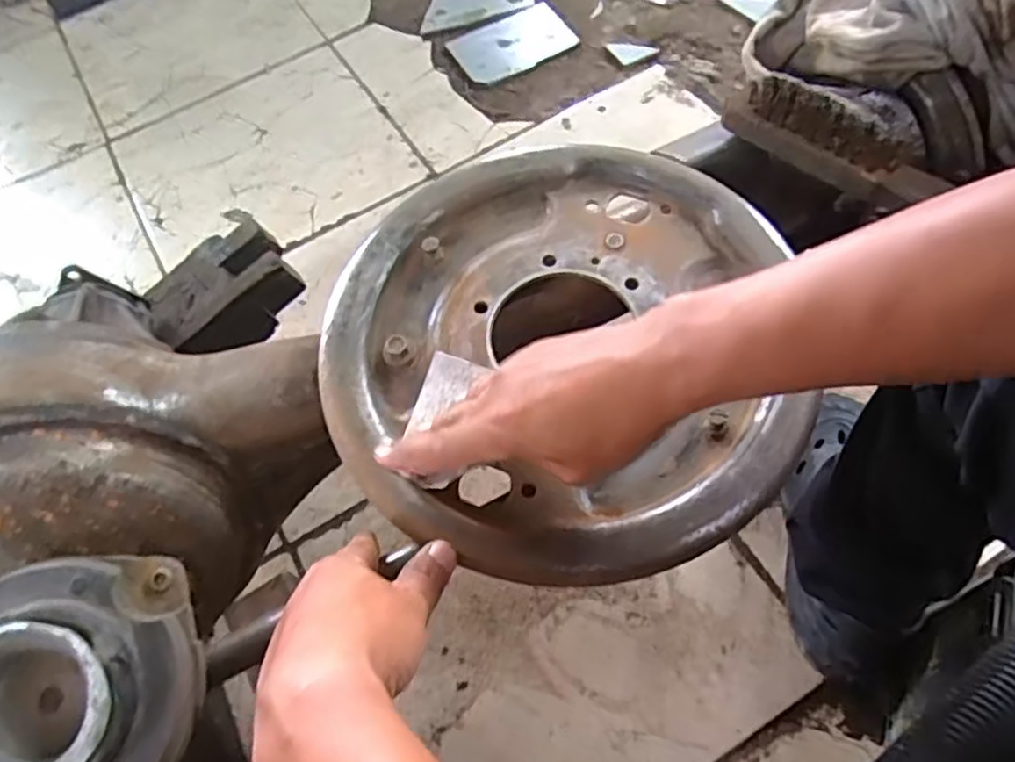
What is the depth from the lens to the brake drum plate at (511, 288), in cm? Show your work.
Edge pixels: (319, 394), (821, 394)
Physical size across the view ≈ 30.9 cm
Size in the image = 821 - 319 = 502 px
Focal length ≈ 700 px
Depth = focal length · physical size / size in the image = 700 · 30.9 / 502 = 43.1 cm
